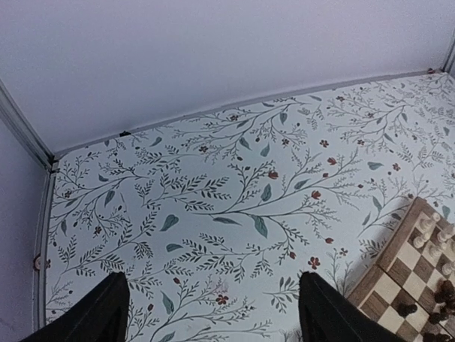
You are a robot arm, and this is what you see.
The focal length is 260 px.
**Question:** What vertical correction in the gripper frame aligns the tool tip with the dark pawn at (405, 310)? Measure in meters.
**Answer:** down by 0.172 m

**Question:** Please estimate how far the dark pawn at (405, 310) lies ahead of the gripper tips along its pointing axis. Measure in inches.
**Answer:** 2.0 in

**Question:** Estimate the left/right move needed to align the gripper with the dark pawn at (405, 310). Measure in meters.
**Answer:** right by 0.235 m

